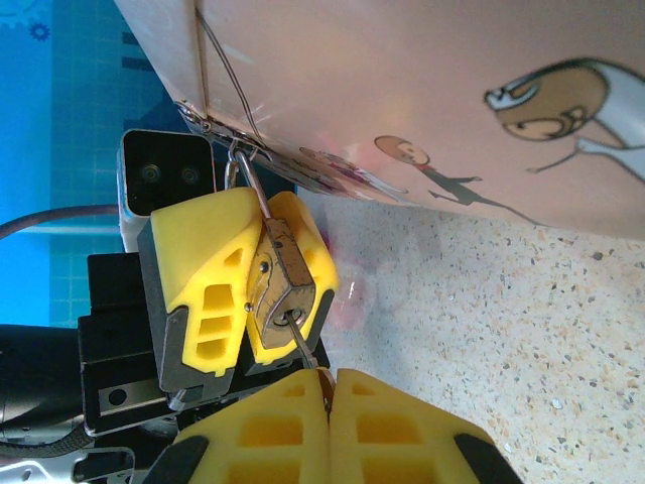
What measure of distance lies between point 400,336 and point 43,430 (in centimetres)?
22.3

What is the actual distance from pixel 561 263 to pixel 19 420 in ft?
0.842

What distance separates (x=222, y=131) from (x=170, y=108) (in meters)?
0.637

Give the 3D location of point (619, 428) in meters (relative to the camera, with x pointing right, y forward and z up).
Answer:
(0.101, 0.133, -0.062)

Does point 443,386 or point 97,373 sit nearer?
point 97,373

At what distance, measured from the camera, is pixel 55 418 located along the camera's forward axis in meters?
0.196

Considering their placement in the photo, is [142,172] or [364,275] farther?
[364,275]

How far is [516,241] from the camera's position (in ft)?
0.595

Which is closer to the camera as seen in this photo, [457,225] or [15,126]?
[457,225]

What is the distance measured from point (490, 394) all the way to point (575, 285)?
0.251ft

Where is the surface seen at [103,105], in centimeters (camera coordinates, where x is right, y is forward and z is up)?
(-38.0, 67.2, 24.2)

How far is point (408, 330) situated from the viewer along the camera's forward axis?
0.282 meters

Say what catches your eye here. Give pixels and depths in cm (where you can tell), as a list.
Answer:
- key (305, 351)
- padlock (285, 293): 10.2 cm

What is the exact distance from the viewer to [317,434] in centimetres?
6.4

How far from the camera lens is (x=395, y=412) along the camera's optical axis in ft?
0.233

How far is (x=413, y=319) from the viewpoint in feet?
0.905

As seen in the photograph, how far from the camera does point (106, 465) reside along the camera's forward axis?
24.0cm

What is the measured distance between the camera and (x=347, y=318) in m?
0.417
